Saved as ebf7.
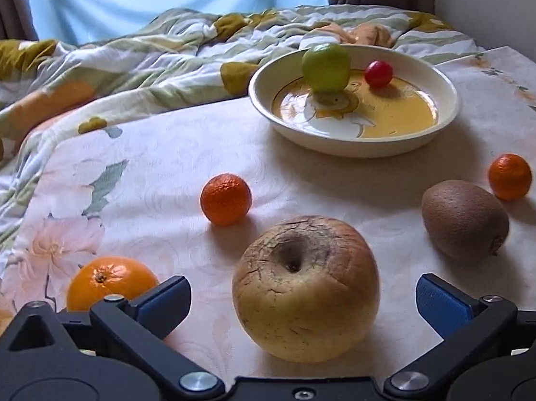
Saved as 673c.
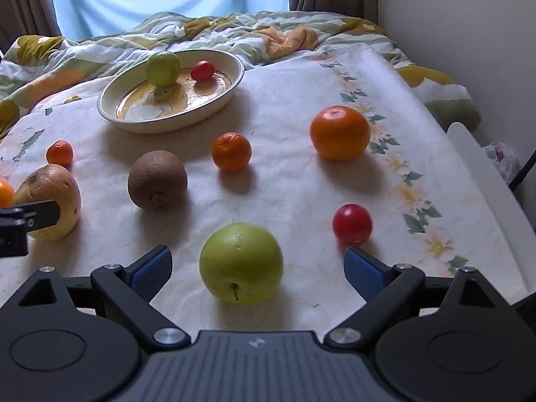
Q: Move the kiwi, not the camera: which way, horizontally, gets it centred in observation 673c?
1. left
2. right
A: 2.
